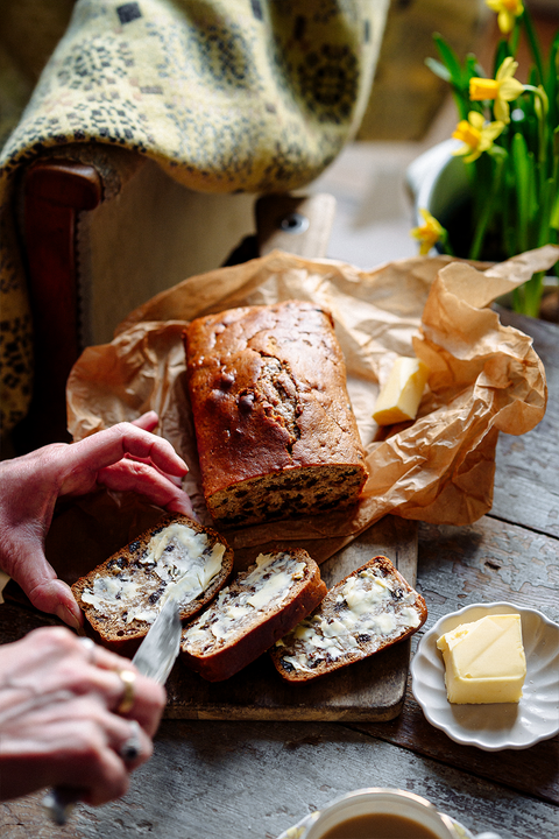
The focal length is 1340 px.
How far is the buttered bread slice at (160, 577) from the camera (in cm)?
86.8
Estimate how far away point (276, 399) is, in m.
0.936
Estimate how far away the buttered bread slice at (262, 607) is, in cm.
83.5
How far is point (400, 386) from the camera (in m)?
0.966
